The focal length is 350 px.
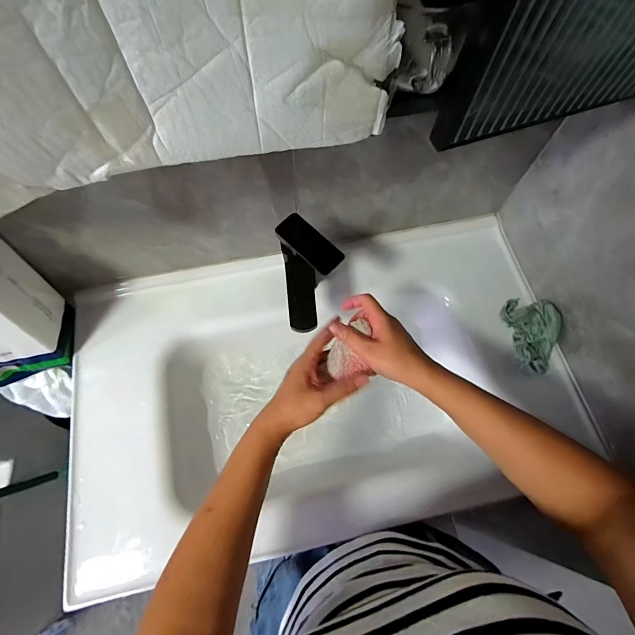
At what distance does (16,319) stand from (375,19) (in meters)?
0.55

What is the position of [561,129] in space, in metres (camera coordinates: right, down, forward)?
(0.351, -0.270, 0.510)

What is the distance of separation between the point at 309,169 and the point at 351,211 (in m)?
0.13

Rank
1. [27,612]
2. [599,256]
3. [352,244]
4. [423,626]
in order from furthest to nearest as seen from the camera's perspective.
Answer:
1. [27,612]
2. [352,244]
3. [599,256]
4. [423,626]

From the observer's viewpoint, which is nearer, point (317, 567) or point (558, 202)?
point (317, 567)

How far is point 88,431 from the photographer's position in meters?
0.55

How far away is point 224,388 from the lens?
66.7cm

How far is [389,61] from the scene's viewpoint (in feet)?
0.87

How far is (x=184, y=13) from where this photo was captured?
0.21 meters

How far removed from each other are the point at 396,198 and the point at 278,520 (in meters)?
0.52

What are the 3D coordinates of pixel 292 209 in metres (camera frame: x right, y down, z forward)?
(-0.039, -0.169, 0.557)

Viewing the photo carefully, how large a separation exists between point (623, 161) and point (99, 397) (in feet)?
2.62

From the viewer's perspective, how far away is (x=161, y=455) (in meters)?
0.55

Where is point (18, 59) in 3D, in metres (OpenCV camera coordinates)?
(-0.168, -0.146, 0.200)

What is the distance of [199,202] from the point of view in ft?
1.66

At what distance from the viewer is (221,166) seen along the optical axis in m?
0.45

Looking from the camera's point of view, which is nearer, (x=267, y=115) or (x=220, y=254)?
(x=267, y=115)

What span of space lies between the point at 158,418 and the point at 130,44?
50.2 centimetres

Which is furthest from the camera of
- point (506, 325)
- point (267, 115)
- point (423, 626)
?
point (506, 325)

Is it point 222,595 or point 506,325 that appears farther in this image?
point 506,325

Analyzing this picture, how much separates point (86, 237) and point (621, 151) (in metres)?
0.72

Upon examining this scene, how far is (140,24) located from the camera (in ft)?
0.68

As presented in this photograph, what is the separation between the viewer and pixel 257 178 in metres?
0.48
